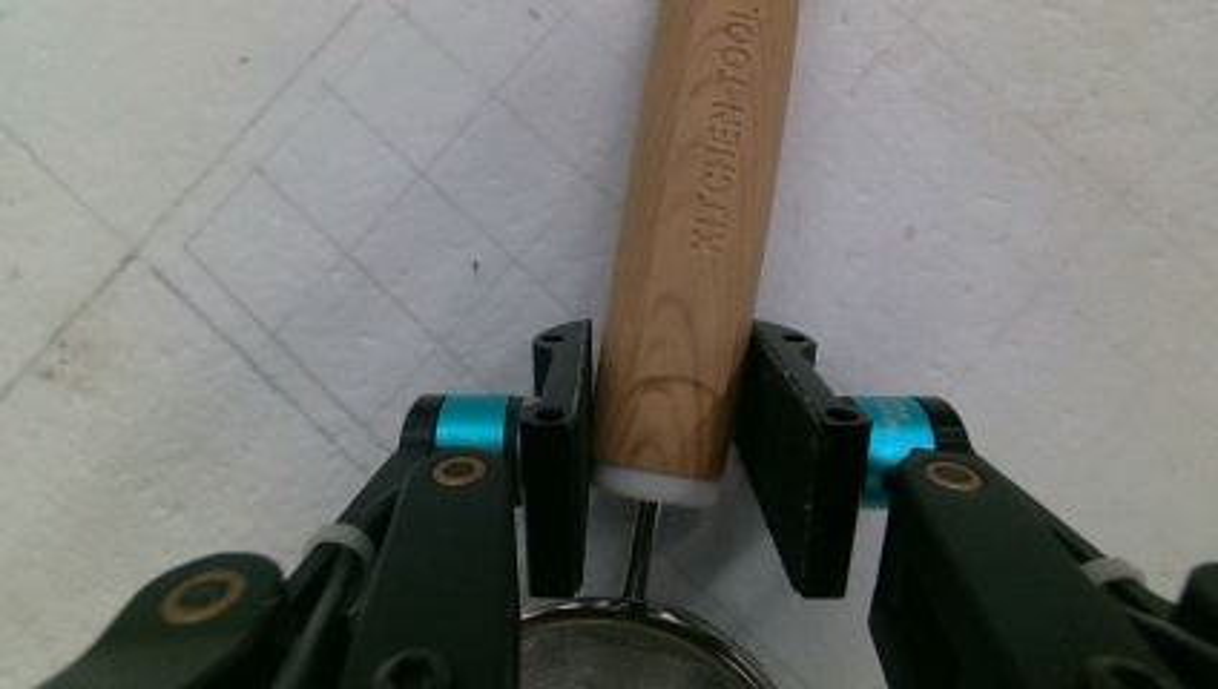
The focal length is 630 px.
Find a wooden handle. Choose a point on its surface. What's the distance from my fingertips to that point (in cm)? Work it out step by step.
Where the fingertips would meet: pixel (662, 385), depth ≈ 11.4 cm
Wooden handle: pixel (708, 139), depth ≈ 8.3 cm
Forward = object depth - fingertip depth = 8.3 - 11.4 = -3.1 cm
Right of the fingertips ≈ 0.4 cm
Down from the fingertips ≈ -3.5 cm
Distance = √(forward² + right² + down²) = √((-3.1)² + 0.4² + (-3.5)²) = 4.7 cm
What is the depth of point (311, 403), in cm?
11.2
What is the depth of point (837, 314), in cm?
10.8
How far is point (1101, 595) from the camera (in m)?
0.049
